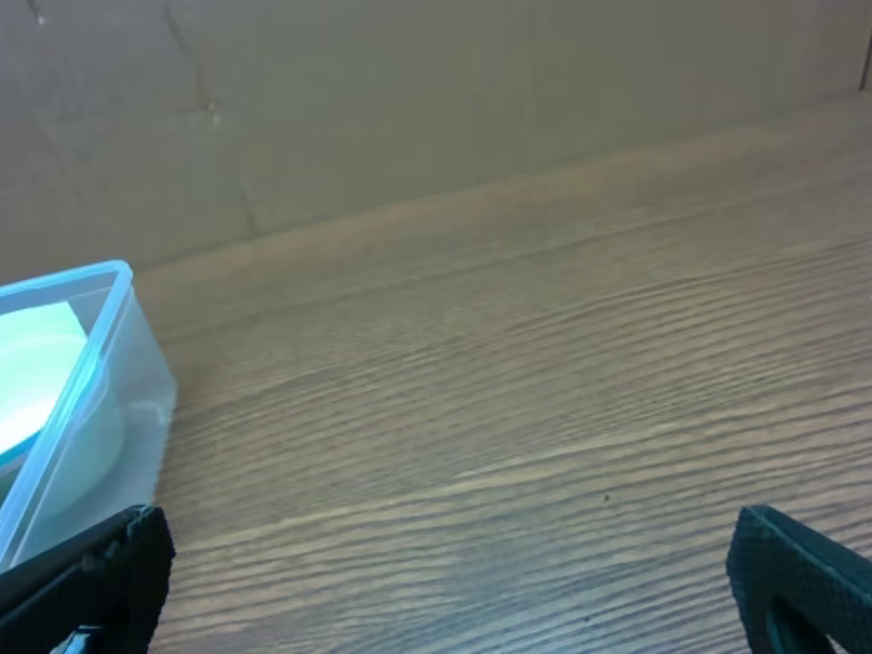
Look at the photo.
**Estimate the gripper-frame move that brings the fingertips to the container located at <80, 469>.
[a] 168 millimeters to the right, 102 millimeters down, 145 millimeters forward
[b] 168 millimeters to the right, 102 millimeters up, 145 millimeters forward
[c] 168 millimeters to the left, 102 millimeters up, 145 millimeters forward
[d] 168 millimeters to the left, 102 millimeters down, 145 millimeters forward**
[d] 168 millimeters to the left, 102 millimeters down, 145 millimeters forward

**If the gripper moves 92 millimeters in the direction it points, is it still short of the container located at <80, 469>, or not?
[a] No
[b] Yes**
[b] Yes

